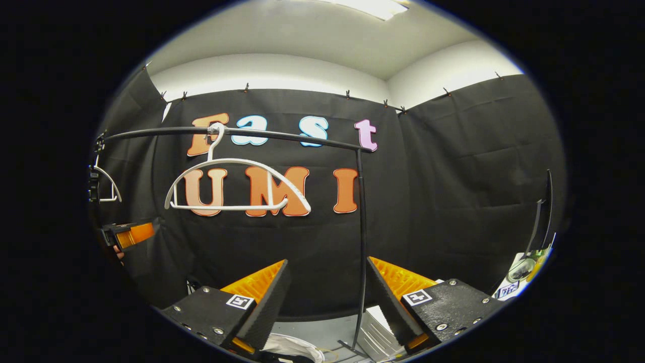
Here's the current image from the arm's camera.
<question>What's the depth of pixel [217, 185] in this frame? Use m. Digits only.</question>
<answer>0.823</answer>
<question>Pixel [336, 238] closer than 0.4 meters to the lens? Return a boolean.</question>
<answer>False</answer>
<question>Need depth of pixel [206, 134] from the camera. Use m. Digits only.</question>
<answer>0.265</answer>
<question>Seen from the camera, which is farther off, pixel [423, 84] or pixel [334, 274]?</question>
<answer>pixel [423, 84]</answer>
<question>Which object, pixel [291, 106] or pixel [392, 105], has more distance to the camera?</question>
<answer>pixel [392, 105]</answer>
